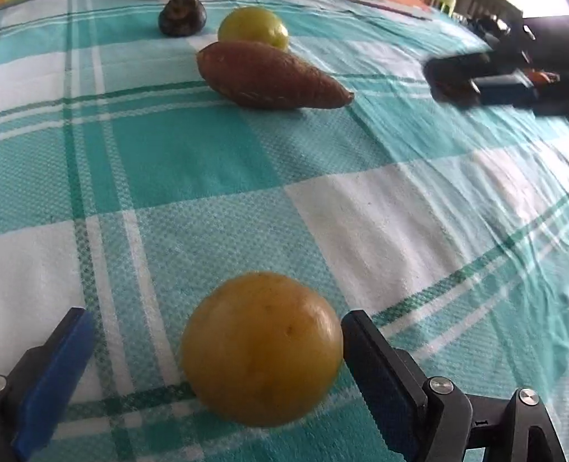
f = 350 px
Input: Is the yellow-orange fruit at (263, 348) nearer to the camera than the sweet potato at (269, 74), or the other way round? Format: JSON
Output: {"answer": "yellow-orange fruit"}
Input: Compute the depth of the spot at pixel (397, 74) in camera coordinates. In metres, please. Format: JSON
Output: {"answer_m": 0.298}
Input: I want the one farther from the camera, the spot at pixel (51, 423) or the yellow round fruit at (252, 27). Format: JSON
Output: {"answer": "yellow round fruit at (252, 27)"}
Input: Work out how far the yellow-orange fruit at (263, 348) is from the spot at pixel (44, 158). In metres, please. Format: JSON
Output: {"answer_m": 0.144}
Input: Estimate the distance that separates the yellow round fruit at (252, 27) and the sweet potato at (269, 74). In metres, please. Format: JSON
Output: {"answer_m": 0.053}
